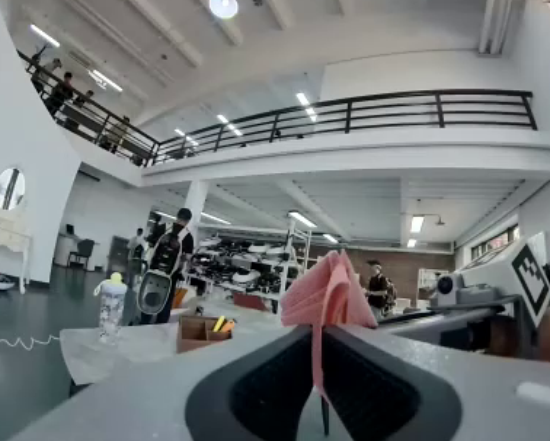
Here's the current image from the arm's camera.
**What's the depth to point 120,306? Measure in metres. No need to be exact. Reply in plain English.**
In this image, the depth of point 120,306 is roughly 0.65 m.

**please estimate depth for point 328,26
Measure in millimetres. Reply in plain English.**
The camera is separated from point 328,26 by 3304 mm.

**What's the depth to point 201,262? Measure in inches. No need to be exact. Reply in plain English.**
Along the camera's viewing axis, point 201,262 is 149 in out.

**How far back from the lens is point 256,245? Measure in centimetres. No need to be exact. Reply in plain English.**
The camera is separated from point 256,245 by 330 cm.

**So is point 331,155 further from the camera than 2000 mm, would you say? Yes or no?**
yes

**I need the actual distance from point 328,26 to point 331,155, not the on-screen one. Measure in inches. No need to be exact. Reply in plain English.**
A straight line from point 328,26 to point 331,155 would be 118 in long.

